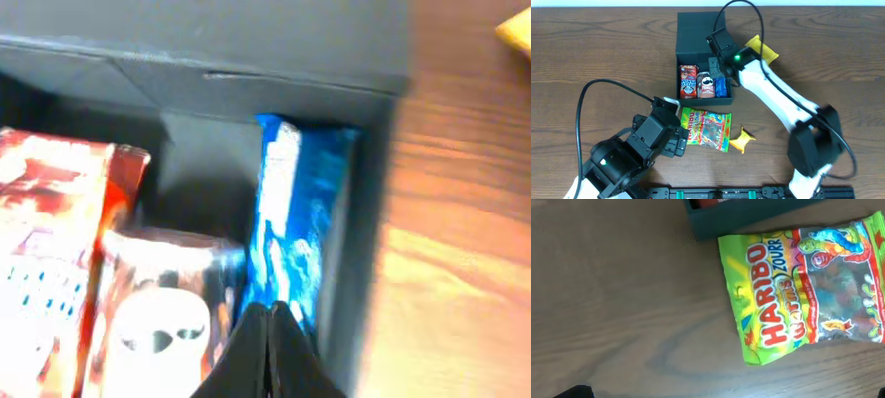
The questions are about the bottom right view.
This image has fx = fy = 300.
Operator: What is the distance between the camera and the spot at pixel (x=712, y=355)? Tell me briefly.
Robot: Depth: 12.9 inches.
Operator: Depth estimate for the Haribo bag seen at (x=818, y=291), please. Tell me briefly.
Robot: Roughly 11.4 inches from the viewpoint.
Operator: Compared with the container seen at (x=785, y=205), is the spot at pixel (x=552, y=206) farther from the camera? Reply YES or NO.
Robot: YES
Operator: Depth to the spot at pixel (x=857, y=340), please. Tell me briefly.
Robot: I'd estimate 11.4 inches.
